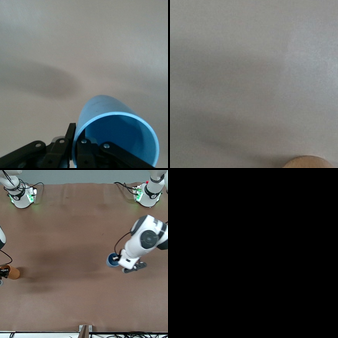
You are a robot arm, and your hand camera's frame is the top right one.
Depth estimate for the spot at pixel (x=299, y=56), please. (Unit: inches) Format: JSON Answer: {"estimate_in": 13.1}
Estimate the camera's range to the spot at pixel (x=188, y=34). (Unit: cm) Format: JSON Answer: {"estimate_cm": 34.6}
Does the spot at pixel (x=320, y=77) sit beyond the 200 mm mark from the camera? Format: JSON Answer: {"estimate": true}
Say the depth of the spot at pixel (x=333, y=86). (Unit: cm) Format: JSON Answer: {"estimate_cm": 33.1}
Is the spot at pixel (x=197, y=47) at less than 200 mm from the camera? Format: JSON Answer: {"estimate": false}
